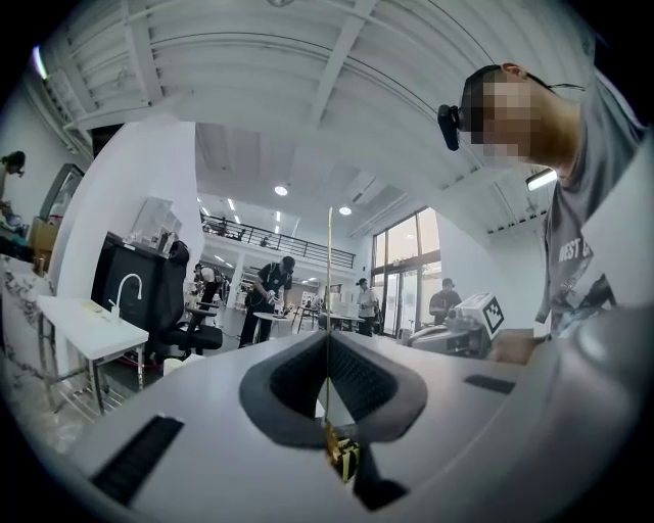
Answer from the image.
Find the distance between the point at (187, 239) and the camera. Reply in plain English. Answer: Approximately 2.84 meters.
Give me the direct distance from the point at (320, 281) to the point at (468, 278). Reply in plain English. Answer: Around 5.59 meters.
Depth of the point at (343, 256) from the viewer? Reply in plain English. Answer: 7.42 meters.
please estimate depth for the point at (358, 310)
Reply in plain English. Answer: It's about 2.85 meters away.
